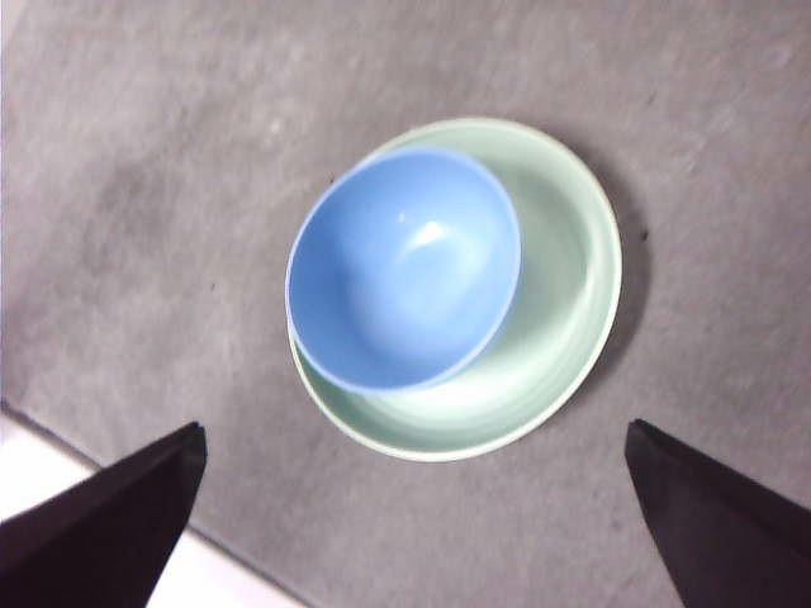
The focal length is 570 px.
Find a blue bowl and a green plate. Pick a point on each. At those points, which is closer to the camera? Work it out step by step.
Blue bowl: at (403, 266), depth ≈ 35.5 cm
Green plate: at (550, 341), depth ≈ 30.5 cm
Compare the depths: 30.5 < 35.5
Closer to the camera: green plate
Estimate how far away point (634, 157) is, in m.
0.317
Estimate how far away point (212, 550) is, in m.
0.364
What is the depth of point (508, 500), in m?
0.296
